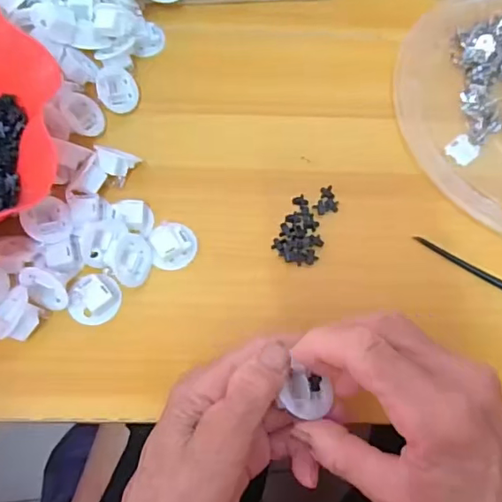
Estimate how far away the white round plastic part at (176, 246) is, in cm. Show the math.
Endpoints: (149, 241), (197, 241)
Actual size ~ 3.2 cm
Size in the image = 197 - 149 = 48 px
Focal length ~ 530 px
Distance = focal length * actual size / size in the image = 530 * 3.2 / 48 = 35.3 cm
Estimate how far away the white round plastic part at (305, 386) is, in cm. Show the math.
Endpoints: (284, 383), (331, 408)
Actual size ~ 2.8 cm
Size in the image = sqrt((331 - 284)**2 + (408 - 383)**2) = 53 px
Distance = focal length * actual size / size in the image = 530 * 2.8 / 53 = 28.0 cm
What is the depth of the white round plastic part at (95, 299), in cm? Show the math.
Endpoints: (68, 299), (122, 299)
Actual size ~ 3.3 cm
Size in the image = 122 - 68 = 54 px
Distance = focal length * actual size / size in the image = 530 * 3.3 / 54 = 32.4 cm
